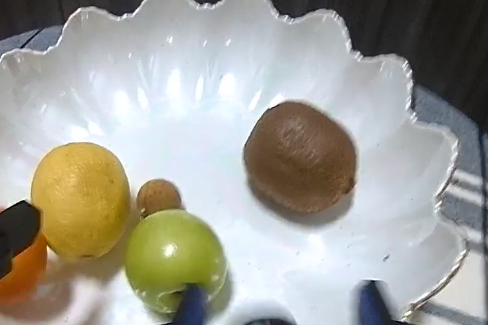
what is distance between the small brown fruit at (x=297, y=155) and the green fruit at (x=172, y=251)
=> approximately 3.0 inches
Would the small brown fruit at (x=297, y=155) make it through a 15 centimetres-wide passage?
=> yes
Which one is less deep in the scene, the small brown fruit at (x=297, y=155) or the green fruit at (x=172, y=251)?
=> the green fruit
